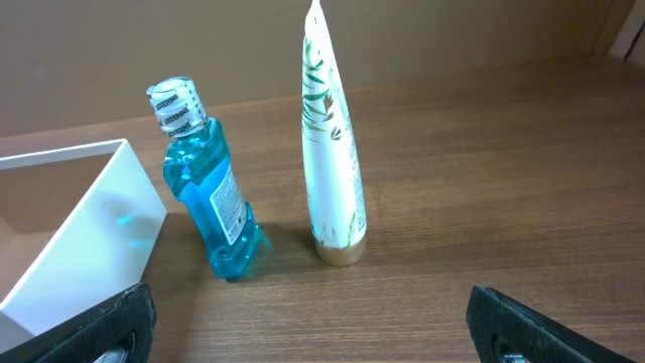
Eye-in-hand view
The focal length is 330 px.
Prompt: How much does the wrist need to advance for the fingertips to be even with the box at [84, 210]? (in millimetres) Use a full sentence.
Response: The box at [84, 210] lies ahead of the gripper tips, along the gripper axis, by 153 mm.

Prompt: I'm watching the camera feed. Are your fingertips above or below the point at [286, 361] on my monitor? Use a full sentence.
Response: In the 2D image, the fingertips are above the point at [286, 361].

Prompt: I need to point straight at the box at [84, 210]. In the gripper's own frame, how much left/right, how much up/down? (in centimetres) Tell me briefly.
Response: Move the gripper 18.9 cm left and 5.8 cm down.

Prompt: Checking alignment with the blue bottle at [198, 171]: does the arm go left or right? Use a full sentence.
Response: Relative to the gripper, the blue bottle at [198, 171] is on the left.

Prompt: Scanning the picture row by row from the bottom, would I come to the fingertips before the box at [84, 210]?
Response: Yes.

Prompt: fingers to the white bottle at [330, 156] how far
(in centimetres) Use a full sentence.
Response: The straight-line distance between the gripper tips and the white bottle at [330, 156] is 14.0 cm.

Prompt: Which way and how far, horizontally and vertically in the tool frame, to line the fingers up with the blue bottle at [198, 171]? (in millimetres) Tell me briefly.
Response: Move 88 mm left and 21 mm down.

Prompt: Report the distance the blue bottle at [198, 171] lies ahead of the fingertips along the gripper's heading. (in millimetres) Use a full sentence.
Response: Depth-wise, along the approach, the blue bottle at [198, 171] lies in front of the fingers by 144 mm.

